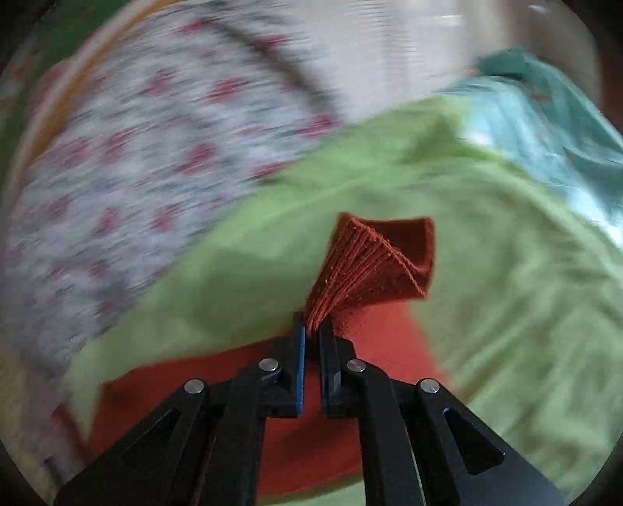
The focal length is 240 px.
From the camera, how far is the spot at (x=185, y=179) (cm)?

27.3 cm

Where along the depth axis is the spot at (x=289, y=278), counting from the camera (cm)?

28.6 cm

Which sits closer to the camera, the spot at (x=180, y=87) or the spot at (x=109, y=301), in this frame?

the spot at (x=180, y=87)

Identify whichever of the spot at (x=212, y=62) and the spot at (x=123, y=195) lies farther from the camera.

the spot at (x=123, y=195)

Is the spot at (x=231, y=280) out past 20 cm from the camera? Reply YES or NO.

YES

